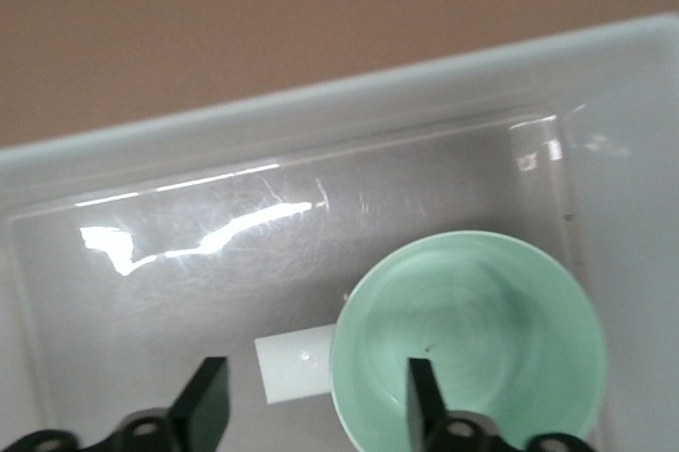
Measured along the approach axis, the fingertips are short of the white label by 3.9 inches.
The left-right offset of the white label with respect to the end effector is 0.7 inches left.
